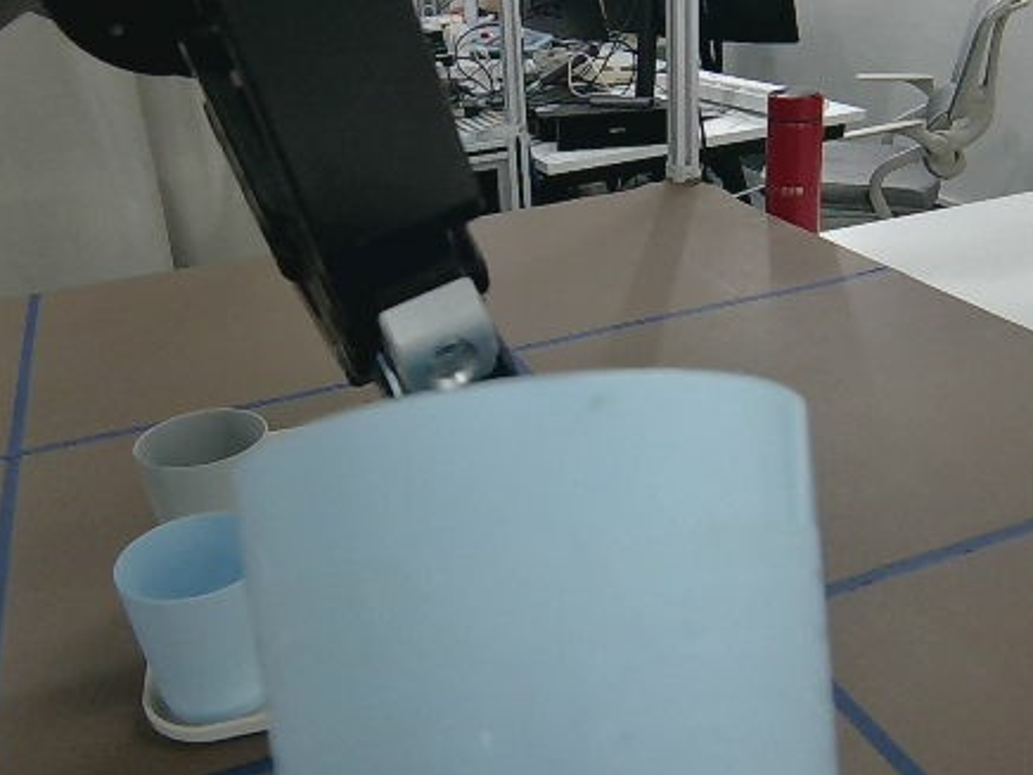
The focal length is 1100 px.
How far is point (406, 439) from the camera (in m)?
0.144
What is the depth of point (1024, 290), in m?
1.263
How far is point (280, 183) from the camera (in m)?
0.209
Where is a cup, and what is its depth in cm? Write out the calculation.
Pixel: (176, 577)
Opposite edges: (171, 523), (203, 724)
Size in the image = √((203 − 171)² + (724 − 523)²) = 204 px
Real size ≈ 10.0 cm
Depth = focal length × real size ÷ size in the image = 1100 × 10.0 ÷ 204 = 53.9 cm
